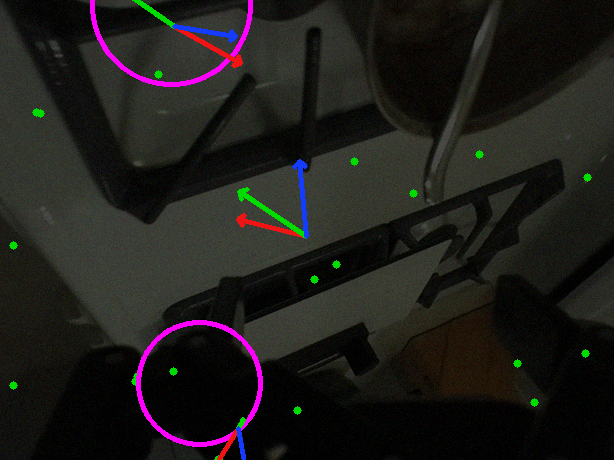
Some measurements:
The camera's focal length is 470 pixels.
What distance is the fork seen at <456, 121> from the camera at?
216 mm
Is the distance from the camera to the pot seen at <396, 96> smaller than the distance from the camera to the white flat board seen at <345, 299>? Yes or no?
yes
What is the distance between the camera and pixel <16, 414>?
2414 mm
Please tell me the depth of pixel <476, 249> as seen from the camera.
639 mm
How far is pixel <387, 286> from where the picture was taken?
526 mm
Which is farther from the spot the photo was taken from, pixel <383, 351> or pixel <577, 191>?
pixel <383, 351>
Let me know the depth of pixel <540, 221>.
632 mm
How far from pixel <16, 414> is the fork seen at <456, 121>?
2913 mm
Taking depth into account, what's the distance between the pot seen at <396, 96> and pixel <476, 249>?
480 mm
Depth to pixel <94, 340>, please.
517 mm
